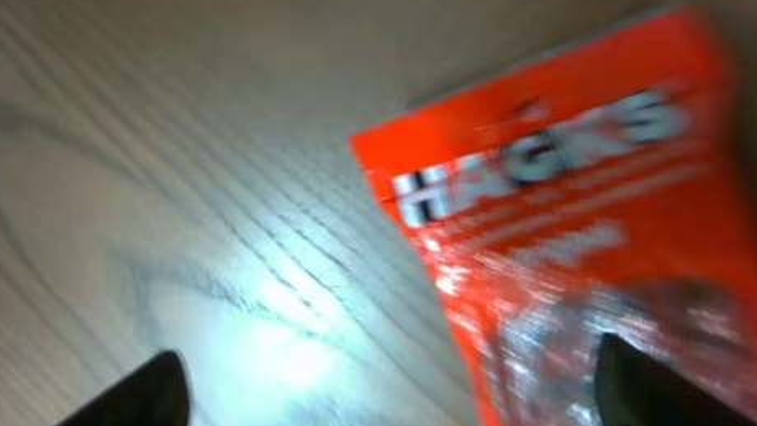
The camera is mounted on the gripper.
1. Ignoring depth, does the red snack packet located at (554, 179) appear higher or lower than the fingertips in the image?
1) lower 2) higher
2
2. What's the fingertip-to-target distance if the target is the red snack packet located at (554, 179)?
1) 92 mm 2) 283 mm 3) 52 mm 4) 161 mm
1
